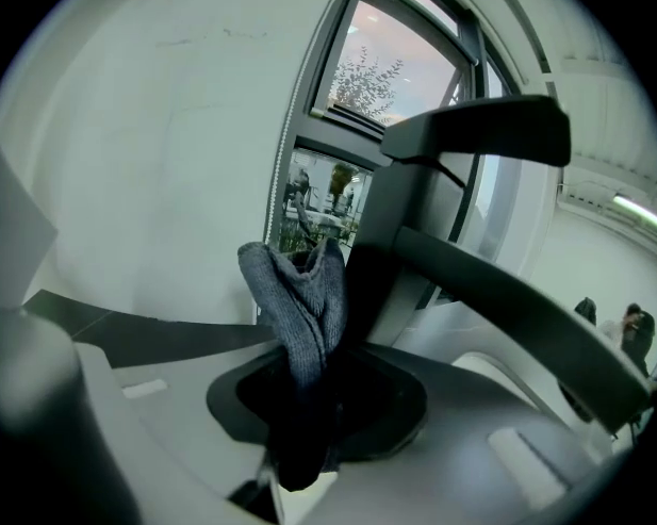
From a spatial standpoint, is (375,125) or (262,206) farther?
(375,125)

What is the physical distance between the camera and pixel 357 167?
492 mm

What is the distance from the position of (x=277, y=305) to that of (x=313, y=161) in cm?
51.9

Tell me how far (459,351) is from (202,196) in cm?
35.2

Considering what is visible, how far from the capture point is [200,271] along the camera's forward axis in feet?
0.423

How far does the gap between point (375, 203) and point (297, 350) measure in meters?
0.090

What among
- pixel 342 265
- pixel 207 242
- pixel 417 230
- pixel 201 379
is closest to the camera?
pixel 201 379

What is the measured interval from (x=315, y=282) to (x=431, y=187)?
74 millimetres

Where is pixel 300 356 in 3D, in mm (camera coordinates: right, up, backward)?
(-14, -47, -74)

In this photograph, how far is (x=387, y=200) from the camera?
3.18 inches

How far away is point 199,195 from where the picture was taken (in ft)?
0.346

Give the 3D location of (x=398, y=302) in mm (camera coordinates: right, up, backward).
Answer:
(43, -25, -94)

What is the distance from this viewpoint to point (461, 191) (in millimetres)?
68

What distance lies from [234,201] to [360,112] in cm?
47.1

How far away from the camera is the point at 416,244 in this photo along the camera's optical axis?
7.3cm

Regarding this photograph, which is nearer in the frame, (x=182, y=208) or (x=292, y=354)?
(x=292, y=354)

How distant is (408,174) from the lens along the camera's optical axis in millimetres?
68

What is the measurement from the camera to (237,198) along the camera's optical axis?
0.391 ft

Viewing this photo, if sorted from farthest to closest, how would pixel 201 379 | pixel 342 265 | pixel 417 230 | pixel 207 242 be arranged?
pixel 207 242
pixel 342 265
pixel 417 230
pixel 201 379

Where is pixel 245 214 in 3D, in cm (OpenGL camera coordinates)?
(-7.2, 4.2, -12.7)

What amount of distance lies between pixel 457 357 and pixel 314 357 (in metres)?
0.220

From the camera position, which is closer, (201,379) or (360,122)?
(201,379)

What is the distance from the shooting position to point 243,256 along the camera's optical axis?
3.33 inches
